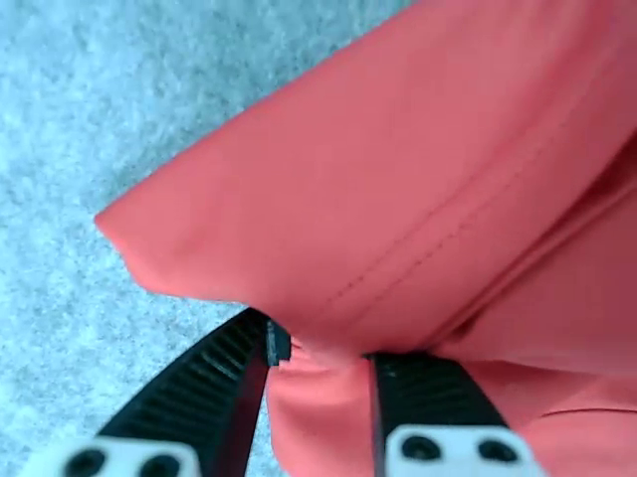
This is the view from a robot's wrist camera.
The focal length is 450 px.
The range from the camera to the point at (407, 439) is 7.7 centimeters.
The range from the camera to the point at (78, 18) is 11.3 centimeters.
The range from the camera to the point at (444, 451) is 7.4 centimeters.
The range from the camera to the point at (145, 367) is 15.3 centimeters.
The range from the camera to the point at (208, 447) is 7.8 centimeters.
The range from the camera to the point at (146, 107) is 12.0 centimeters.
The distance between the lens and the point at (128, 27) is 11.3 centimeters.
